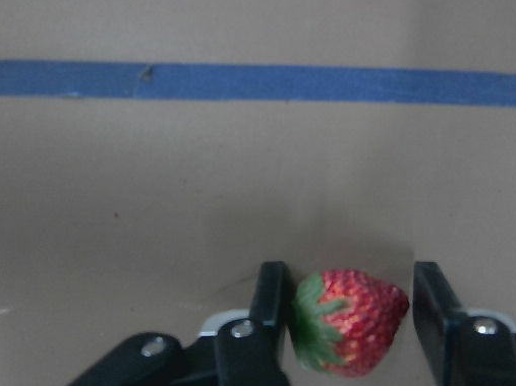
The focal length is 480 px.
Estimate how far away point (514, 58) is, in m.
0.136
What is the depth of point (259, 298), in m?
0.130
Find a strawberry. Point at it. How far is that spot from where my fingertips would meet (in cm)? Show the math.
Where the fingertips would meet: at (350, 291), depth ≈ 15.9 cm
Strawberry: at (347, 312), depth ≈ 12.7 cm
Ahead = object depth - fingertip depth = 12.7 - 15.9 = -3.2 cm
Right of the fingertips ≈ -0.3 cm
Down from the fingertips ≈ -0.2 cm
Straight-line distance = √(ahead² + right² + down²) = √((-3.2)² + (-0.3)² + (-0.2)²) = 3.2 cm
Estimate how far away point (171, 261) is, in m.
0.147
